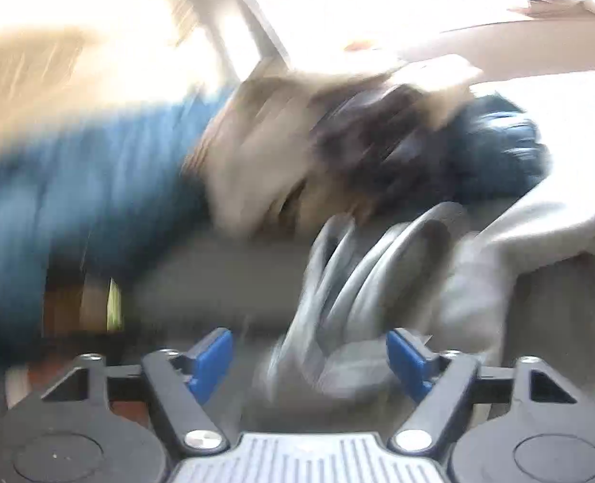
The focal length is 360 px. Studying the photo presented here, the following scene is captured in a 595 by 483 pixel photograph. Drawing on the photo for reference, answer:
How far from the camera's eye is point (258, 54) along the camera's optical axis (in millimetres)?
1785

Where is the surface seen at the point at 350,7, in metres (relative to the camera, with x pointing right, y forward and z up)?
(0.328, 1.934, 1.514)

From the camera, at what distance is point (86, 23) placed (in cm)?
106.7

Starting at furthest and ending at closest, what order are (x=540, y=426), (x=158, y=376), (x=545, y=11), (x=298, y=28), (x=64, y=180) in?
(x=298, y=28) → (x=545, y=11) → (x=64, y=180) → (x=158, y=376) → (x=540, y=426)

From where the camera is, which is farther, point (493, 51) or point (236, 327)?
point (493, 51)

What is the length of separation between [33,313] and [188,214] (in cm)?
38.8

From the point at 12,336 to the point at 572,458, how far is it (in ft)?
2.390

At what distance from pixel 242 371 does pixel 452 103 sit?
440mm

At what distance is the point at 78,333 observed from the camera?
562 mm

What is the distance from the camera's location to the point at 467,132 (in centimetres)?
44.2

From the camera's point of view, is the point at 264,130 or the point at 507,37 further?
the point at 507,37

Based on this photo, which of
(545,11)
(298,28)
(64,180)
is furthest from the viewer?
(298,28)

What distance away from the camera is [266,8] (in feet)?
5.579

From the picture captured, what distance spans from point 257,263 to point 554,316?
43.7cm

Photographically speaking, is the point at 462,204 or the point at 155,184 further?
the point at 155,184

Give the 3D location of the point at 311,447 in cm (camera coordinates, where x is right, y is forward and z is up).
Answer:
(0.2, 5.3, -3.5)

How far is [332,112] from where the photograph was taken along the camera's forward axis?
1.725 feet

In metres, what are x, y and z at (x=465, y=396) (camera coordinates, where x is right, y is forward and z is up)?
(0.037, 0.068, -0.034)

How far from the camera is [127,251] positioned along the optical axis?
2.125ft

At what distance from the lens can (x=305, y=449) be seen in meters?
0.053

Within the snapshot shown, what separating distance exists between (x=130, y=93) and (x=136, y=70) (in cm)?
12.3

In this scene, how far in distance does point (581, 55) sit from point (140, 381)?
6.192ft

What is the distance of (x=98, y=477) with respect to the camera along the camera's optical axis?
0.136 ft
